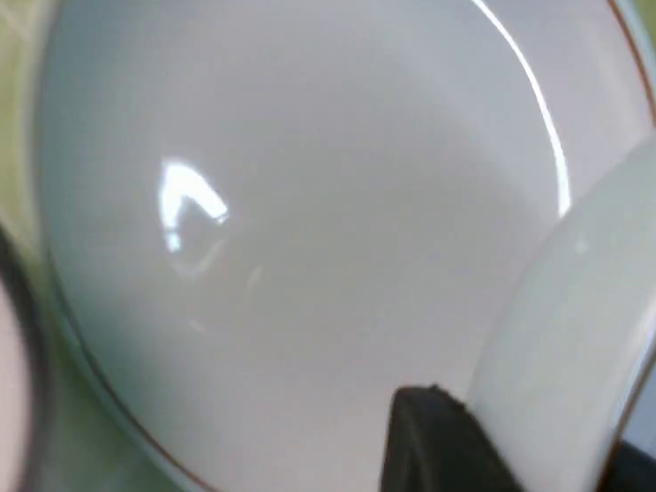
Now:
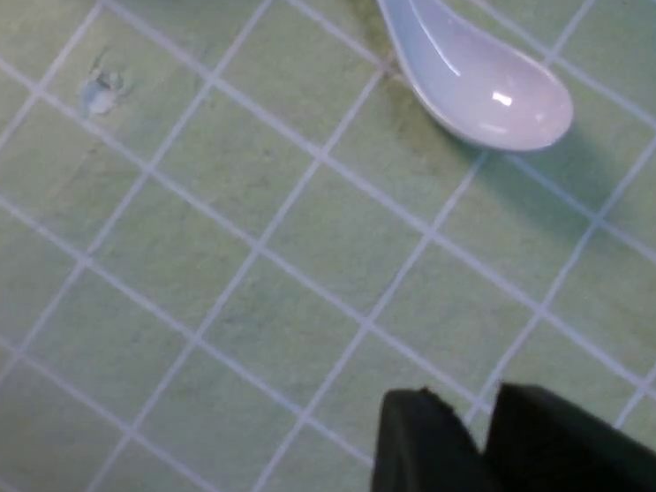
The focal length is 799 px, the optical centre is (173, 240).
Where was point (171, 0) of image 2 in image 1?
out of view
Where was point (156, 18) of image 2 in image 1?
out of view
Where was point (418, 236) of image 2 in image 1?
out of view
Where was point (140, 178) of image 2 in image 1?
out of view
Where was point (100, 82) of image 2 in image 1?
out of view
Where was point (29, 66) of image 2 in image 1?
out of view
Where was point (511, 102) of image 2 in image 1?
out of view
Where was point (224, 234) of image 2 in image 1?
out of view
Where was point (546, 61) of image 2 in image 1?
out of view
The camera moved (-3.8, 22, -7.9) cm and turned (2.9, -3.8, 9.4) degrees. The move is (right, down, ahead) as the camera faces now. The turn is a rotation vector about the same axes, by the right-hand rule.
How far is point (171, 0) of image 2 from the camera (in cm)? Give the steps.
Same point in image 1: out of view, so can't triangulate
Estimated depth: about 28.5 cm
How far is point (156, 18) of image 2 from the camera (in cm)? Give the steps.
Same point in image 1: out of view, so can't triangulate
Estimated depth: about 28.5 cm
